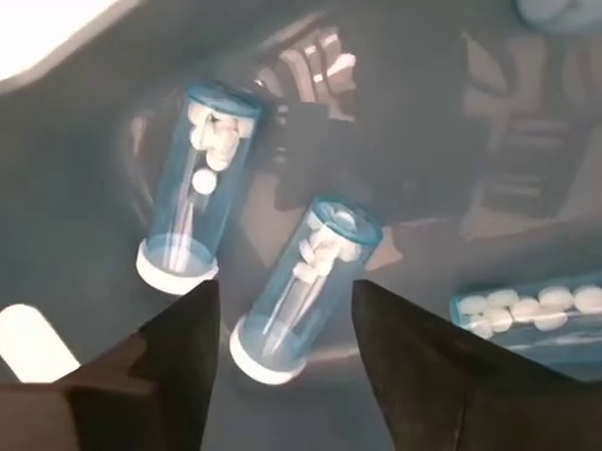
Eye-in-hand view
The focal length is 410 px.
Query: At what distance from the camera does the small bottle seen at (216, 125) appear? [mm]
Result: 120 millimetres.
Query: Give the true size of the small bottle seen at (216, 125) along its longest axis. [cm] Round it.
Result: 7 centimetres.
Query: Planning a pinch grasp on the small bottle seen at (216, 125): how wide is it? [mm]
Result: 25 millimetres.
